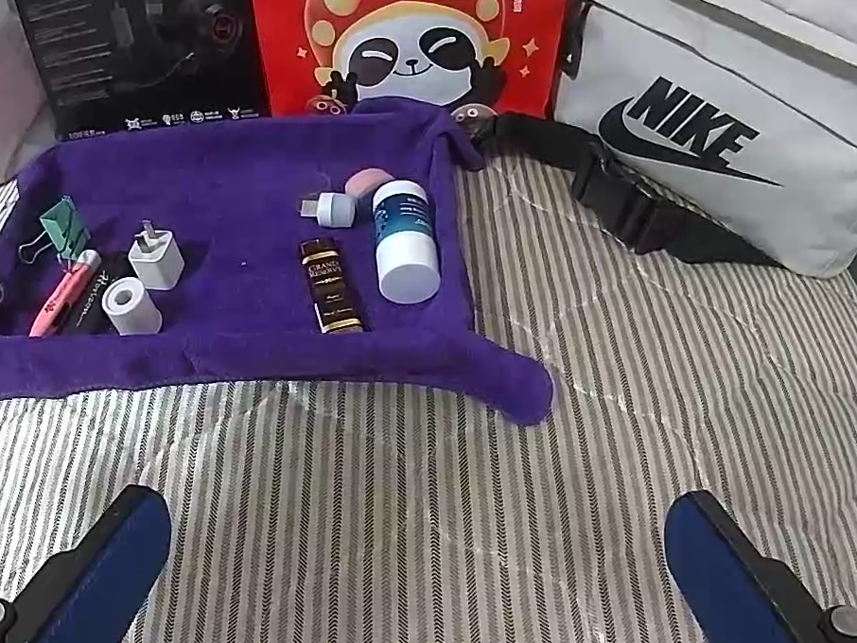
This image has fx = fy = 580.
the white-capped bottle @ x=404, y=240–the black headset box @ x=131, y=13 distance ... 12 inches
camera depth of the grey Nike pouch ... 12 inches
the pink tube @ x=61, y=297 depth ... 13 inches
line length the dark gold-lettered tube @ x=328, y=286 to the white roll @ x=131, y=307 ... 5 inches
